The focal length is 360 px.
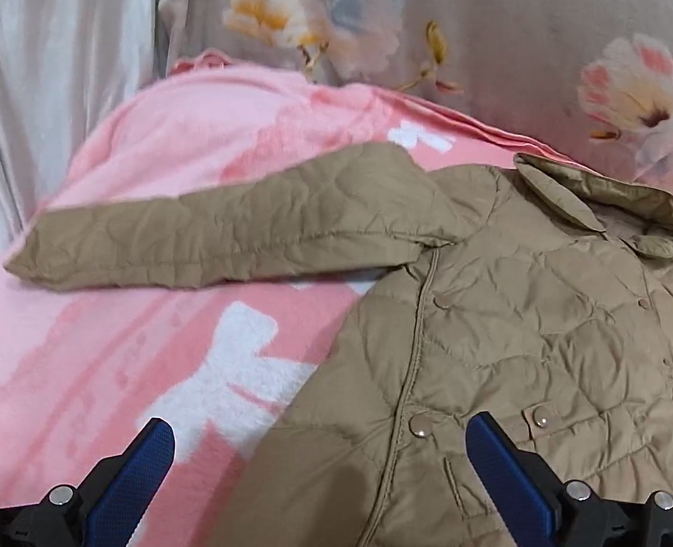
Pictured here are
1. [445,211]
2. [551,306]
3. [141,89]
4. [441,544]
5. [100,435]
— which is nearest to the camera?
[441,544]

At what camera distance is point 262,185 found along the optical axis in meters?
0.348

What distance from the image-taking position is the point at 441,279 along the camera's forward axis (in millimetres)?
251

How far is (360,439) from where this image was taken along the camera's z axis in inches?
6.17

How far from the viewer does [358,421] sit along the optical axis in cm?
16.4

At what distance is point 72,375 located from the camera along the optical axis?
194mm

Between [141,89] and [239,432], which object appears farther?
[141,89]

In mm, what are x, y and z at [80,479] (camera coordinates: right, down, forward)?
(-149, 115, 141)

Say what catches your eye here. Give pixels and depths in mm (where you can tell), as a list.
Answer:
- grey floral curtain (521,22)
- pink blanket (28,400): 170 mm

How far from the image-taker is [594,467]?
14.1cm

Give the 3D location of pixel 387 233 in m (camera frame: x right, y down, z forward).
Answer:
(0.041, -0.032, 0.281)

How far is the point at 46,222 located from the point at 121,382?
0.759ft

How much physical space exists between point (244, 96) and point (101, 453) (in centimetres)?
45.5

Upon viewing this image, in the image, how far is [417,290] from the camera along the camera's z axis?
0.241 metres

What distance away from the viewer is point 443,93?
1.666 ft

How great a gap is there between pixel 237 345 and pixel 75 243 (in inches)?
8.28

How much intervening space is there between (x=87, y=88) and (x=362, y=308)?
1.629ft

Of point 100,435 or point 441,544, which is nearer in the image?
point 441,544
